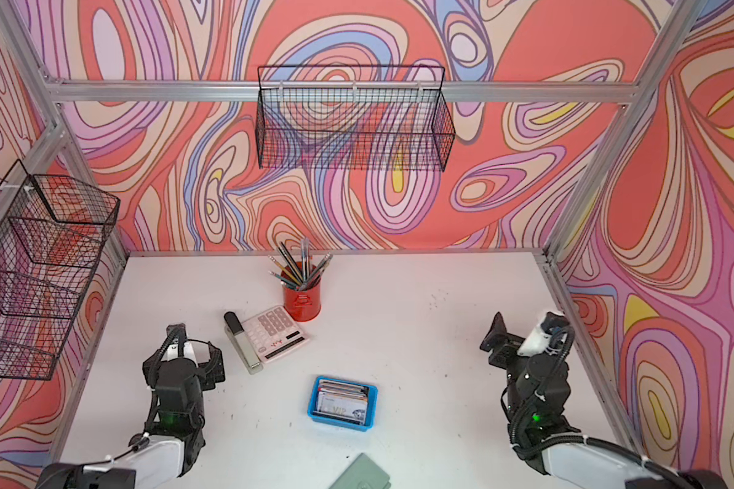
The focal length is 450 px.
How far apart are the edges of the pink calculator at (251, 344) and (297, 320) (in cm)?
12.3
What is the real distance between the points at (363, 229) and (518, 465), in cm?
73.0
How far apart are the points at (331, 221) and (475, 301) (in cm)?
42.9
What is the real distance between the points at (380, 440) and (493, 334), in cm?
30.8
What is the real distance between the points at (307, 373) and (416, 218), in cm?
52.4
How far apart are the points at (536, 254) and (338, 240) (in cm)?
56.0
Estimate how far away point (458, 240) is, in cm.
127.5
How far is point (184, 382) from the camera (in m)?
0.683
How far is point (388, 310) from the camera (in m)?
1.118
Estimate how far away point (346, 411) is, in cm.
90.8
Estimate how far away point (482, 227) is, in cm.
124.2
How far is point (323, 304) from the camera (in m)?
1.129
